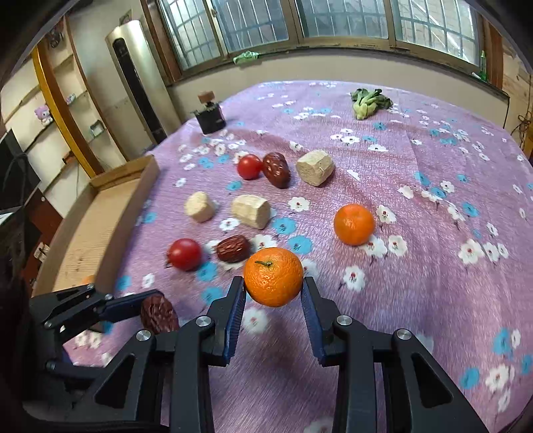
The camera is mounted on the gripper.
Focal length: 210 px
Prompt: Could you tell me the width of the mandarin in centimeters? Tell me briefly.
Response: Best guess: 3.5 cm.

